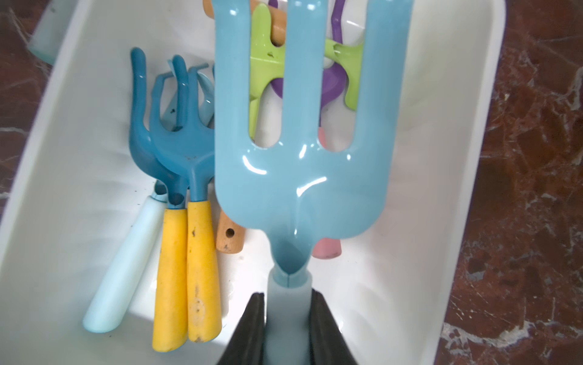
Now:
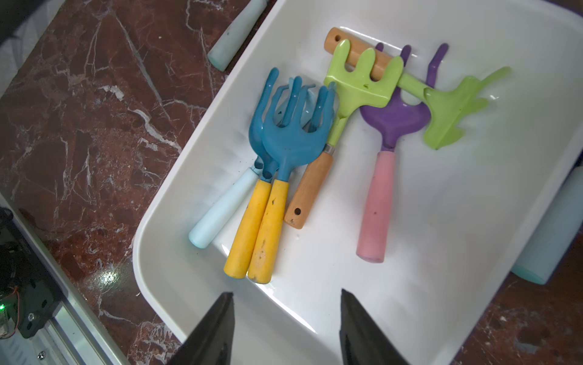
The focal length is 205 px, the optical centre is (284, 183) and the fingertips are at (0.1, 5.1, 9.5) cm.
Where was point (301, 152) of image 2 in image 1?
[214, 157]
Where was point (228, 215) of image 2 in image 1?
[138, 270]
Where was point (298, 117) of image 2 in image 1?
[195, 111]
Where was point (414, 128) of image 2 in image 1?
[334, 93]
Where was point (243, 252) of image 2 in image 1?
[173, 313]
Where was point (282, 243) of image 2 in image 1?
[224, 276]
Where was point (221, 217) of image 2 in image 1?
[127, 278]
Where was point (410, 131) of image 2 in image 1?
[332, 98]
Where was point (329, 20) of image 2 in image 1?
out of view
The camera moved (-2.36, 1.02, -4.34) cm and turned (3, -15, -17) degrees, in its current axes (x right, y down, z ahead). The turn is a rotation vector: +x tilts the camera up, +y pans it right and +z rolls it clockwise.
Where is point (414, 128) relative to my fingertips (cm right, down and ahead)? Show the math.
Match in image 1: (334, 93)
Lens distortion: small
Corrected for the turn = (334, 93) rotated by (-3, 15, 17) degrees = (420, 124)
Shift in x = 420 - 414 = 6 px, too small to triangulate
Estimated depth ≈ 21.0 cm
Right of the camera ≈ 13.3 cm
Down from the camera ≈ -5.3 cm
From the fingertips = (right, down, depth) - fingertips = (13.3, -5.3, 21.0) - (0.1, 5.1, 9.5) = (13.2, -10.4, 11.5) cm
Would the fingertips close on that exact spot? no
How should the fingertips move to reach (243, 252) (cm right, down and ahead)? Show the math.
Match in image 1: (173, 313)
Lens distortion: small
Corrected for the turn = (173, 313) rotated by (-3, 15, 17) degrees = (202, 284)
Shift in x = 202 - 243 = -41 px
Pixels from centre = 202 - 284 = -82 px
Depth = (focal length · move right - pixels from centre · move ahead) / shift = (205 · (-2.36) - (-82) · (-4.34)) / (-41) = (-483.8 - 355.88) / (-41) = -839.68 / (-41) = 20.5 cm
Right of the camera ≈ -4.1 cm
Down from the camera ≈ 6.4 cm
From the fingertips = (right, down, depth) - fingertips = (-4.1, 6.4, 20.5) - (0.1, 5.1, 9.5) = (-4.2, 1.3, 11.0) cm
Would the fingertips close on that exact spot? no
